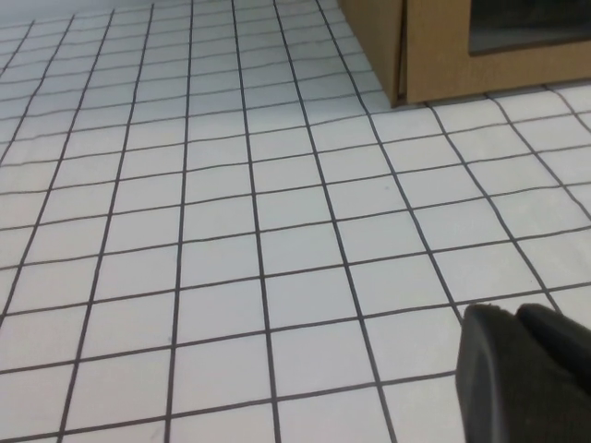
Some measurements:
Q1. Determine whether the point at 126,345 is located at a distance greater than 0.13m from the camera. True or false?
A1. True

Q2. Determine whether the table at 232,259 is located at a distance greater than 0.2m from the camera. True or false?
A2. True

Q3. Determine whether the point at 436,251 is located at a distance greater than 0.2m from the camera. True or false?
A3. True

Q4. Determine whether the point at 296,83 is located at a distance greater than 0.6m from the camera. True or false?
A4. False

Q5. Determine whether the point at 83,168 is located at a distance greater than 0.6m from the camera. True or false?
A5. False

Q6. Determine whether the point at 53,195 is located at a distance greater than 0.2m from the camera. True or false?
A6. True

